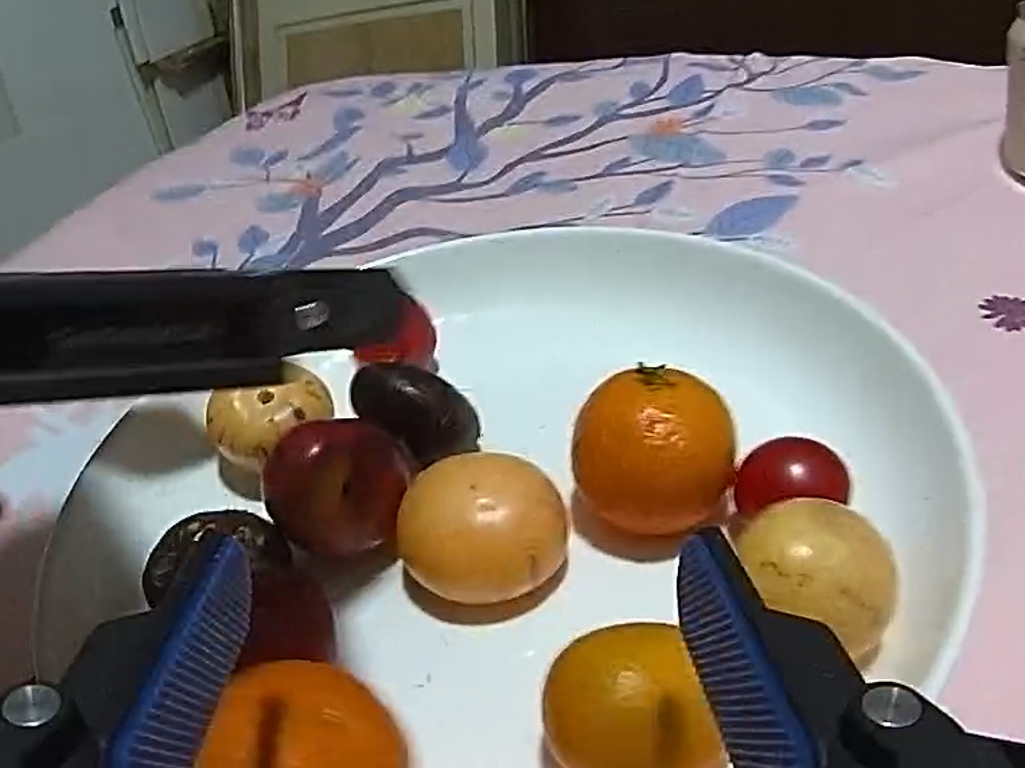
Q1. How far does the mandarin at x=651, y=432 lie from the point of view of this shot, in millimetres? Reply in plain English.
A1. From the lens, the mandarin at x=651, y=432 is about 202mm away.

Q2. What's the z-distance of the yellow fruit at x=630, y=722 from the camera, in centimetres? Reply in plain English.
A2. From the viewpoint of this photo, the yellow fruit at x=630, y=722 is 14.4cm away.

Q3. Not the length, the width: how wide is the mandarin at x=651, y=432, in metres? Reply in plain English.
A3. A gripper closing on the mandarin at x=651, y=432 needs an opening of about 0.043m.

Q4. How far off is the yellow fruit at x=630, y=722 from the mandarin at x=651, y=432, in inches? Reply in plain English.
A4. A straight line from the mandarin at x=651, y=432 to the yellow fruit at x=630, y=722 would be 3.1in long.

